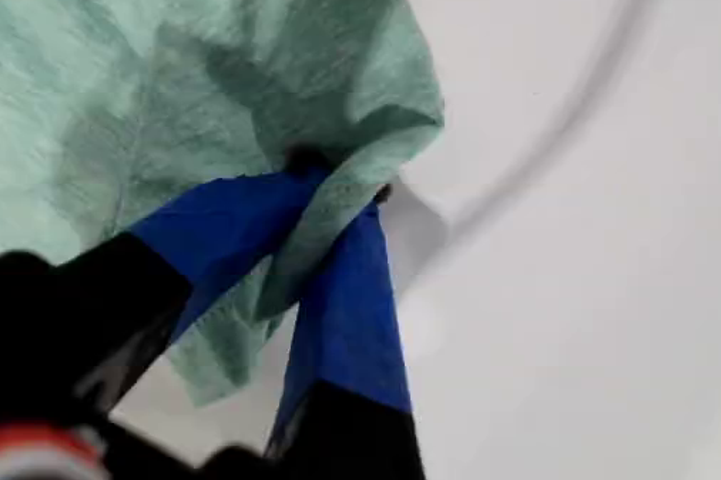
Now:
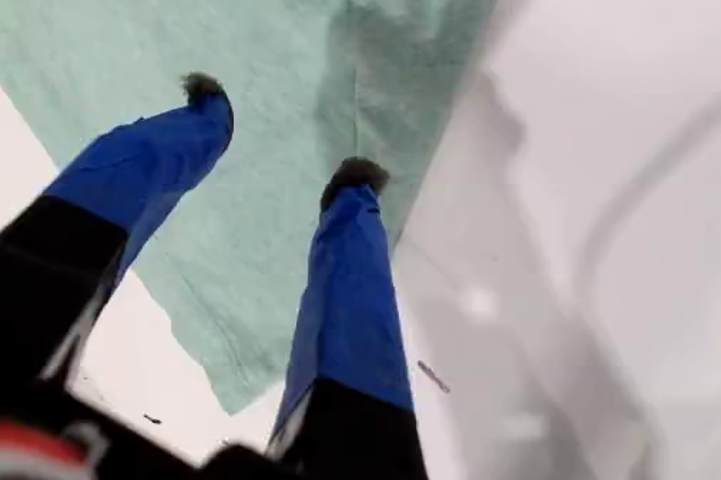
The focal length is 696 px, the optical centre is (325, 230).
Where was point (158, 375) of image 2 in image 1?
out of view
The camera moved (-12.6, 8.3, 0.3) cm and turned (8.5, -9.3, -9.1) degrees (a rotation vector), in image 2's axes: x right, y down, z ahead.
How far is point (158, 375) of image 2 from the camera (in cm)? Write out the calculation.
Same point in image 1: out of view, so can't triangulate
Depth by eye ≈ 33.9 cm
